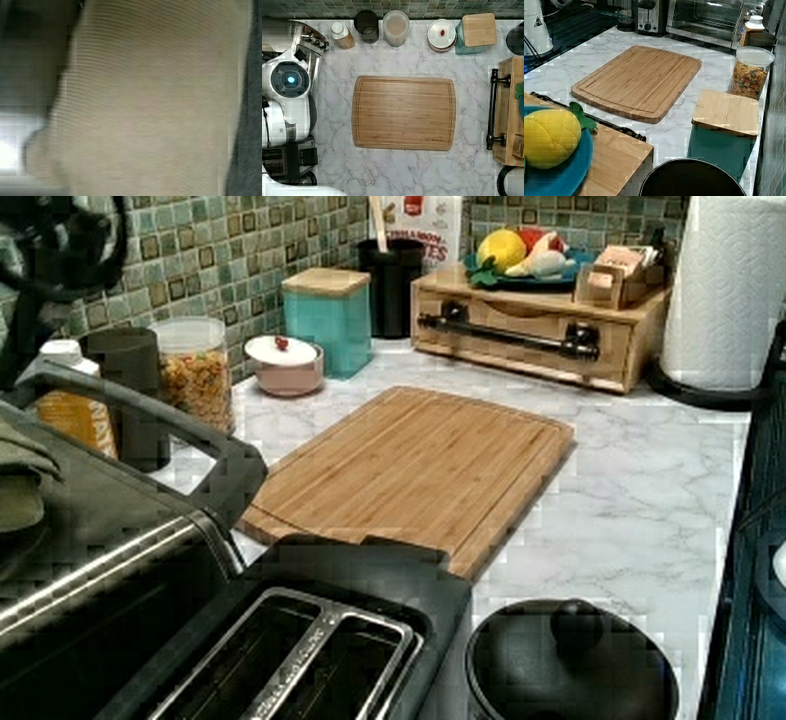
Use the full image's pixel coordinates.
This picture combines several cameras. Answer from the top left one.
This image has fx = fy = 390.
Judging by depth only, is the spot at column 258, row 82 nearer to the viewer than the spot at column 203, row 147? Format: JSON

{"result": false}

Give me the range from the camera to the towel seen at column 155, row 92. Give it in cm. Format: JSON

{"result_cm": 17.9}

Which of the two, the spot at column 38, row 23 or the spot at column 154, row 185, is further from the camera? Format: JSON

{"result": "spot at column 38, row 23"}

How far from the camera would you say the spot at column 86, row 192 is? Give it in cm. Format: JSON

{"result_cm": 18.1}

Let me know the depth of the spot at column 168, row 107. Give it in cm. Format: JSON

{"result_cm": 17.9}

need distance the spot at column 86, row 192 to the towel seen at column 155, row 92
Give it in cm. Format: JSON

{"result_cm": 5.6}

